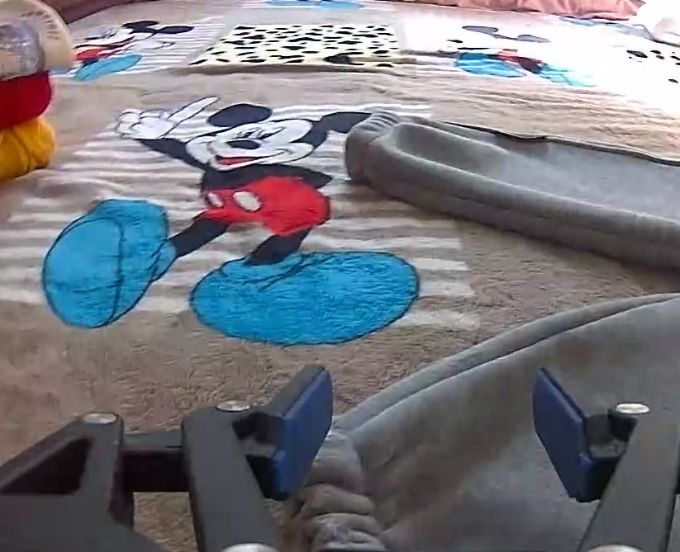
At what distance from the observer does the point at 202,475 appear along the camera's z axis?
81 mm

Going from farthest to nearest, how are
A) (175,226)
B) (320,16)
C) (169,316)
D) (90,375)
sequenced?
(320,16) > (175,226) > (169,316) > (90,375)

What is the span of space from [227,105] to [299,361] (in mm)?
369

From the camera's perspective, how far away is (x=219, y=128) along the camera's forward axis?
1.665ft

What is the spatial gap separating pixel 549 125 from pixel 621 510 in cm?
51.3

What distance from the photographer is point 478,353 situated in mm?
239

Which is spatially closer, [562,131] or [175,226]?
[175,226]

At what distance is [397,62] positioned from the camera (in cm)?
71.5

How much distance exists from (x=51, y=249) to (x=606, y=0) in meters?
1.224

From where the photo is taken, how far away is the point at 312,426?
0.380 feet

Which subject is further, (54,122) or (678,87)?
(678,87)

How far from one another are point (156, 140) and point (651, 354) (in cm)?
40.4

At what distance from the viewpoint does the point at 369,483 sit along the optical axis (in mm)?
189

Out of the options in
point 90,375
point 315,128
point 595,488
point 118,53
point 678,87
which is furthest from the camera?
point 118,53

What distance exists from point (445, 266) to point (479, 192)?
0.068 m

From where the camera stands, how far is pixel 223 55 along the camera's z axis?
75.1cm

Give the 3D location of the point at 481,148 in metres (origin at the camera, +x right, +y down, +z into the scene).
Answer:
(0.099, -0.090, 0.424)

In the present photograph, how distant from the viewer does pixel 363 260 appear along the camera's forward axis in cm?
33.0

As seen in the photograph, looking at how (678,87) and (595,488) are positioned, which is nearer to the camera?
(595,488)

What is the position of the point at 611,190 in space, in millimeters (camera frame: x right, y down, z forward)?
(190, -60, 403)

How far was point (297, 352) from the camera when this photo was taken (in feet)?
0.876

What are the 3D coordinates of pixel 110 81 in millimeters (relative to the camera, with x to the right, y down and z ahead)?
(-277, -222, 669)

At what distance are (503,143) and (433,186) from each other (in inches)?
4.35
